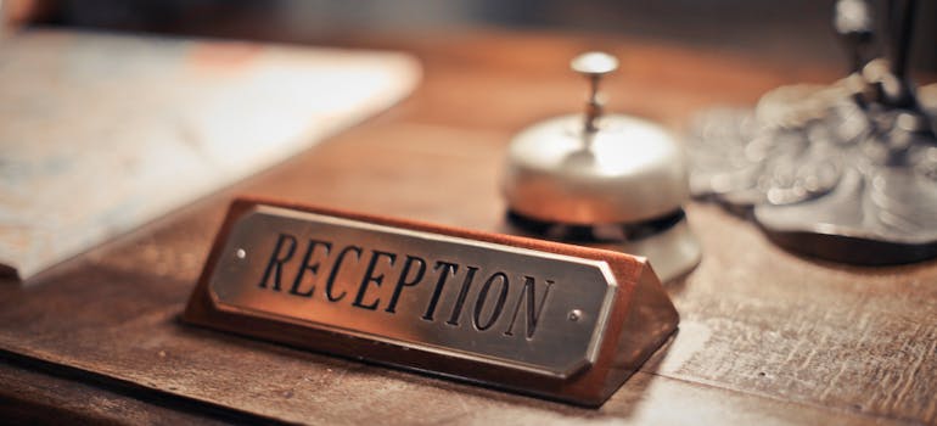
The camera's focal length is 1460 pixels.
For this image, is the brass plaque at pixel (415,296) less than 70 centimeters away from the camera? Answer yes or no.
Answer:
Yes.
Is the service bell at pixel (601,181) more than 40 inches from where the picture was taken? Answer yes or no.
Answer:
No.
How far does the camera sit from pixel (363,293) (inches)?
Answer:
About 20.3 inches.
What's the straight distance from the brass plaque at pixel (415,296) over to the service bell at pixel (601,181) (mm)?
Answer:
Close to 89 millimeters.
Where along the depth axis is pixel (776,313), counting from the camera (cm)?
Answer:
About 54.3 centimeters.
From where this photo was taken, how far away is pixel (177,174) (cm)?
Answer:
Close to 67.8 centimeters.
